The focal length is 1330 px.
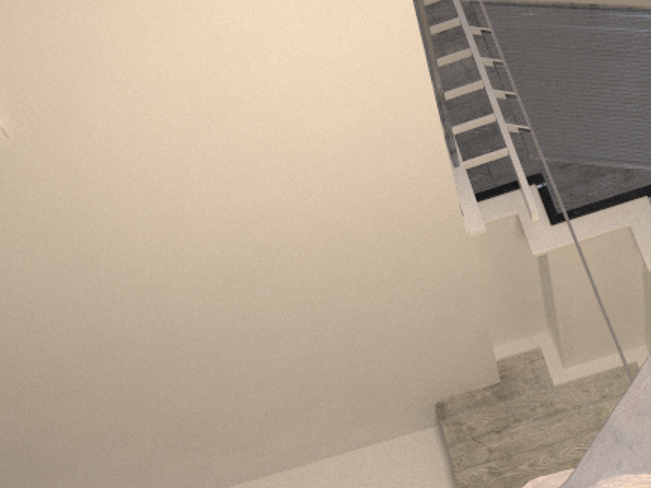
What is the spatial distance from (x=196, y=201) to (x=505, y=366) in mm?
1629

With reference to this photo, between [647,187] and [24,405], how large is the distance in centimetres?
208

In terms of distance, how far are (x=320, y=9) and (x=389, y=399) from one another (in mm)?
1869

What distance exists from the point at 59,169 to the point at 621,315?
80.8 inches

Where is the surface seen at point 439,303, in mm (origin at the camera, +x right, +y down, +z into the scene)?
(367, 194, 4363)

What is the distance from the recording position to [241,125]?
3533 mm

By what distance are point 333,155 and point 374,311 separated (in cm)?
78

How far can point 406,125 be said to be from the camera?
3.67m

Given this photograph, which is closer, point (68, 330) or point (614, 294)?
point (68, 330)

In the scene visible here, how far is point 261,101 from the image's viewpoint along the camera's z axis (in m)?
3.48

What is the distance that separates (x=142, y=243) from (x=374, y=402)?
4.32ft

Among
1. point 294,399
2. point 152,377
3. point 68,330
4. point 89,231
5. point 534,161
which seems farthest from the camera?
point 534,161

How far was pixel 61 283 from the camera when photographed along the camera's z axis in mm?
3873

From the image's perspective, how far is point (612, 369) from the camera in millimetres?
4761

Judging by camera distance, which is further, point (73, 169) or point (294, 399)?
point (294, 399)

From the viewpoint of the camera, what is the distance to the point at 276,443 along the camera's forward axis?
486 cm

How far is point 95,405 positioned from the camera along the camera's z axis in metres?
4.41

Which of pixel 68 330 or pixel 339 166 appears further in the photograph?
pixel 68 330

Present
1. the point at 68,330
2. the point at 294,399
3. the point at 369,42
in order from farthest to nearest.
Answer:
the point at 294,399
the point at 68,330
the point at 369,42

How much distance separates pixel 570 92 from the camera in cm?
437

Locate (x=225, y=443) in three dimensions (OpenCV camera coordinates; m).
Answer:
(-0.36, 0.72, 4.78)

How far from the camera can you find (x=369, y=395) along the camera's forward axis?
4.73 m

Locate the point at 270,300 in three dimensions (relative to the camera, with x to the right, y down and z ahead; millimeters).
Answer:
(-170, 175, 4157)
